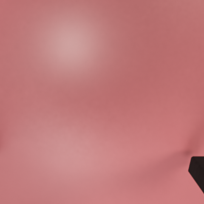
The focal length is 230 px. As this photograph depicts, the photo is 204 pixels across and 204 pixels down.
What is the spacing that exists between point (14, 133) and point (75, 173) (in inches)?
1.69

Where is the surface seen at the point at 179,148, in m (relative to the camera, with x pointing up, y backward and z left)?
(-0.026, -0.135, -0.043)

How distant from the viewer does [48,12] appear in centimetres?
10.0

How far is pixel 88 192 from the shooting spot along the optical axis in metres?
0.142

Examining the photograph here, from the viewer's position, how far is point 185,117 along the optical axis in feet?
0.420

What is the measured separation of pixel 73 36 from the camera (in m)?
0.105

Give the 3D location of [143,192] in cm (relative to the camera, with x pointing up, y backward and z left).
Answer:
(-5.6, -14.6, -2.5)

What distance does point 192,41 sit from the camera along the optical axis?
0.368 ft

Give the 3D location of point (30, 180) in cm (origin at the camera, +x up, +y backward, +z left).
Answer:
(-4.7, -13.5, 4.3)

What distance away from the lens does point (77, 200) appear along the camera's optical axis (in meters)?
0.144

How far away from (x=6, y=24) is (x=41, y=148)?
67mm

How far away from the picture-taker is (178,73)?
11.8 cm

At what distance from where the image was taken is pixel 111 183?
0.463ft

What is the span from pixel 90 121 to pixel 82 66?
3.0 cm

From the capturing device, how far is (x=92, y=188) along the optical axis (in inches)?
5.56
